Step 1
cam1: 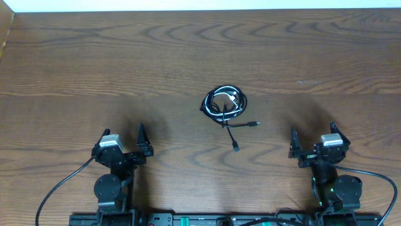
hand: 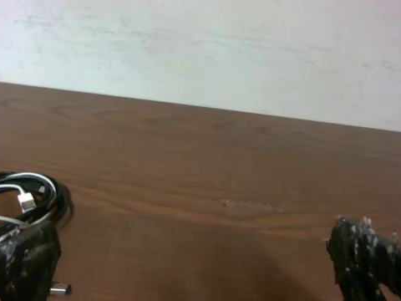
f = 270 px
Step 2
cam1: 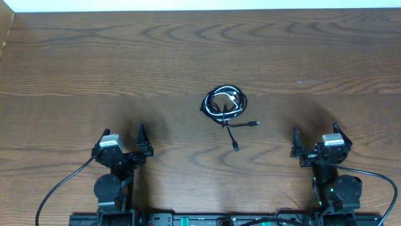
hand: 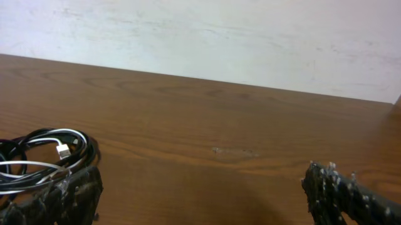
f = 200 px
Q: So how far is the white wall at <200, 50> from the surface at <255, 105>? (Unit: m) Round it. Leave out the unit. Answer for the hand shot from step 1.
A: 0.17
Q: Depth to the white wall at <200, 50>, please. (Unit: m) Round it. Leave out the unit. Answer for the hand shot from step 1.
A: 0.55
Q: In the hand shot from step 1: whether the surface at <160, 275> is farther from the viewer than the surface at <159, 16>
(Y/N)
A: N
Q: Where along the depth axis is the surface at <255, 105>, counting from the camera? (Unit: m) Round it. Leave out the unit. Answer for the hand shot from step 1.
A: 0.60
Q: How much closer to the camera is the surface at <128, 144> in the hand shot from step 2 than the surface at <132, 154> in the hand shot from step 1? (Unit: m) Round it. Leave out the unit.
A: 0.08
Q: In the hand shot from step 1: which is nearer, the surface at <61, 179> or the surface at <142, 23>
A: surface at <61, 179>
